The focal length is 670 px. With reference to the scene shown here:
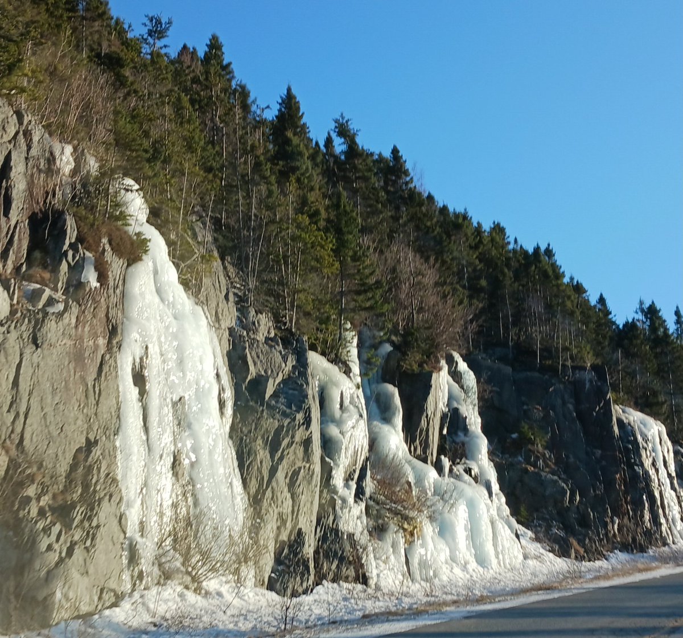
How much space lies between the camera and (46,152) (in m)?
14.2

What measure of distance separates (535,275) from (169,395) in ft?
126

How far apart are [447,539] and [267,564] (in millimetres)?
8728

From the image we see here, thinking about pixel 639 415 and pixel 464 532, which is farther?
pixel 639 415

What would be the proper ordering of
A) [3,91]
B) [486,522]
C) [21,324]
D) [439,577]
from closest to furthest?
[21,324]
[3,91]
[439,577]
[486,522]

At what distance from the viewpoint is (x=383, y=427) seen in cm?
2455

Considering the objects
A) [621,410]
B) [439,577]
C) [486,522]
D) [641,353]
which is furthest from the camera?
[641,353]

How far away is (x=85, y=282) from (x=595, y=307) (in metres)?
57.9

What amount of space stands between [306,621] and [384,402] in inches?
533

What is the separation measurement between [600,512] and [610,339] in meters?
26.1

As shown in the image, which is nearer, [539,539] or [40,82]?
[40,82]

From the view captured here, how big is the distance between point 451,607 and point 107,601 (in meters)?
7.76

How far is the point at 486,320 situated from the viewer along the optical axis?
4403 centimetres

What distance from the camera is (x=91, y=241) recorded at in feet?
45.2

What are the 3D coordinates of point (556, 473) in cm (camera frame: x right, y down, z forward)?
(1082, 777, 3388)

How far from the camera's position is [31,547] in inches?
400

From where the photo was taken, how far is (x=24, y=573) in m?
10.0

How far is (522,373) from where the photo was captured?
3878cm

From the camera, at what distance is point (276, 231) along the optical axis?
79.6 feet

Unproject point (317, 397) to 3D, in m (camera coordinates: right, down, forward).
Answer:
(-0.70, 2.28, 19.55)

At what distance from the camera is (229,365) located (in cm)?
1808

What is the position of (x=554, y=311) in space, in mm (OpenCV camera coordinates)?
(14613, -546, 46250)

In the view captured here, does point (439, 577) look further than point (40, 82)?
Yes
